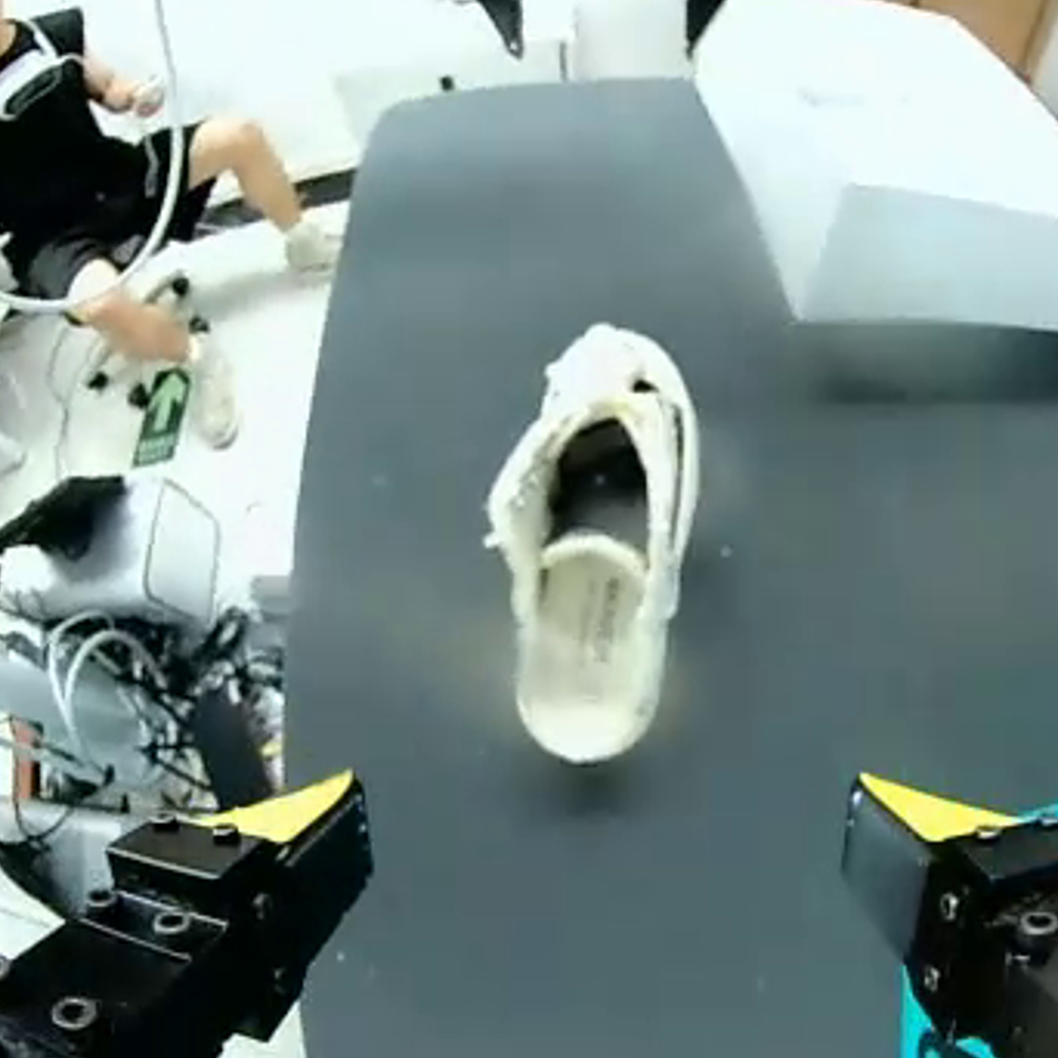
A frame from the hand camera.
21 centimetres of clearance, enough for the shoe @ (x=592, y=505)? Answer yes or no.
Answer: yes
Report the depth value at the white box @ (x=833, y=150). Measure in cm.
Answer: 34.2
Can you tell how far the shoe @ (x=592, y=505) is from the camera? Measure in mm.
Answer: 414
